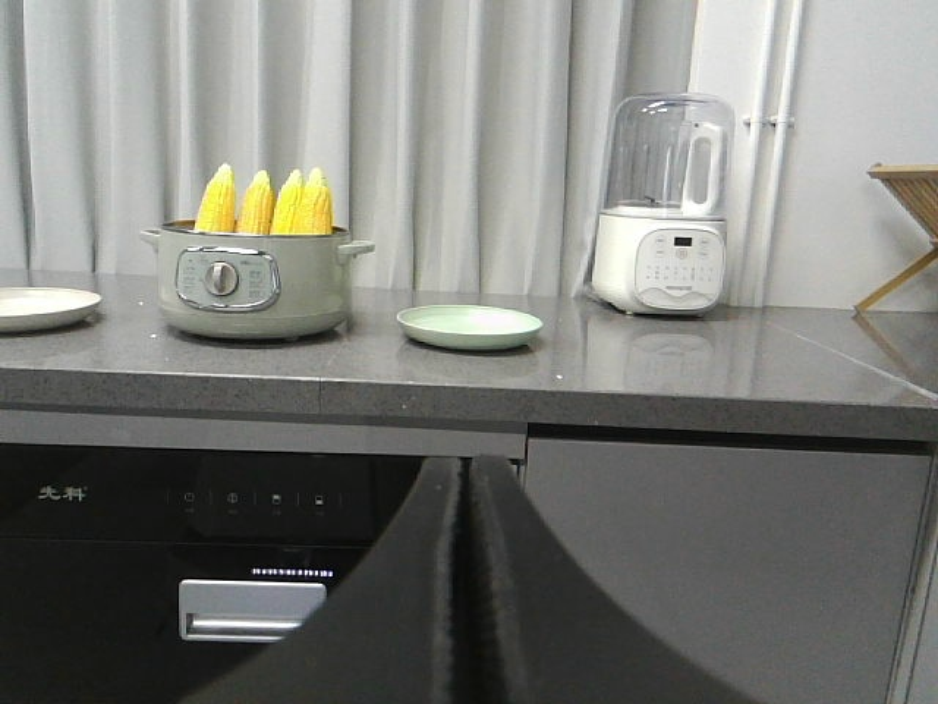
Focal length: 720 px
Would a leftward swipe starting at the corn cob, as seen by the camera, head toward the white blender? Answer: No.
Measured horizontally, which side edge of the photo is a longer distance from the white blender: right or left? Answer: Left.
